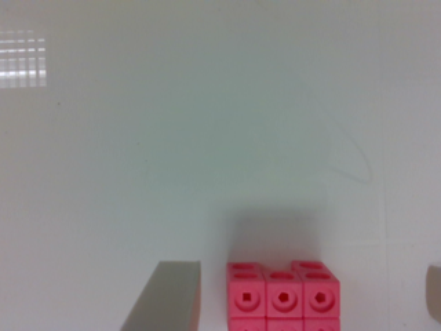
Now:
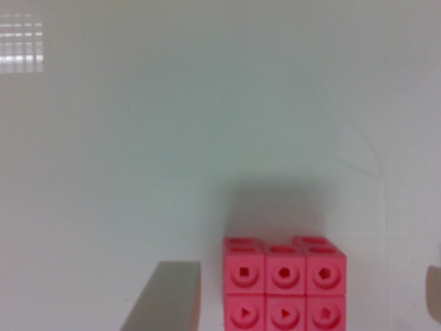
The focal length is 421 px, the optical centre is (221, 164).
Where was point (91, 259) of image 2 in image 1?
[104, 284]
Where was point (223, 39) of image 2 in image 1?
[225, 80]
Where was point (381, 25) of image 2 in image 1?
[369, 66]
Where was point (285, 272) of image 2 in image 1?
[285, 297]
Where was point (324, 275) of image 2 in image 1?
[320, 299]
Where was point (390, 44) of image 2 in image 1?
[378, 84]
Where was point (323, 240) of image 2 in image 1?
[319, 265]
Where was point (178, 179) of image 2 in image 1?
[184, 209]
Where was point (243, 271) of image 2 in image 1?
[245, 296]
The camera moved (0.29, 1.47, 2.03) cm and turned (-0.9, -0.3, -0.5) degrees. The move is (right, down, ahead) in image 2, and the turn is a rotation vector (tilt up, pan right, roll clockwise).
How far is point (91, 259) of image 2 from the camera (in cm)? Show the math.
Same point in image 1: (104, 284)
Lens distortion: small
With the camera's turn undone = (104, 284) rotated by (0.9, 0.3, 0.5) degrees = (106, 276)
Shift in y = 276 - 259 = 17 px
Pixels from centre = 276 - 164 = 112 px
Depth = (focal length * move down - pixels from centre * move ahead) / shift = (421 * 1.47 - 112 * 2.03) / 17 = (618.87 - 227.36) / 17 = 391.51 / 17 = 23.0 cm
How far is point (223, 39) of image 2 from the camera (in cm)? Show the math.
Same point in image 1: (225, 80)
Lens distortion: small
With the camera's turn undone = (225, 80) rotated by (0.9, 0.3, 0.5) degrees = (228, 73)
Shift in y = 73 - 39 = 34 px
Pixels from centre = 73 - 164 = -91 px
Depth = (focal length * move down - pixels from centre * move ahead) / shift = (421 * 1.47 - (-91) * 2.03) / 34 = (618.87 - (-184.73)) / 34 = 803.6 / 34 = 23.6 cm
